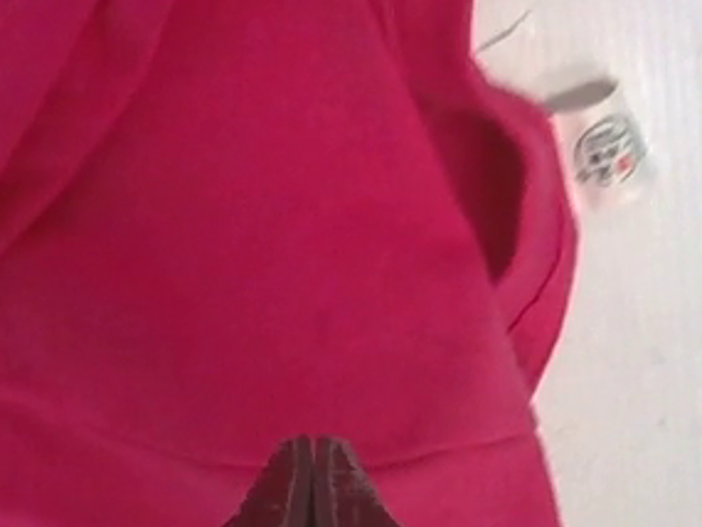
For this image, determine the depth of the point at (580, 496).
=> About 248 mm.
For this image, determine the depth of the point at (198, 181).
=> About 201 mm.
For this image, determine the depth of the point at (634, 235).
=> About 237 mm.
For this image, determine the depth of the point at (92, 156).
=> About 194 mm.
For this image, determine the depth of the point at (597, 400).
=> About 244 mm.
For this image, determine the depth of the point at (65, 166).
=> About 190 mm.
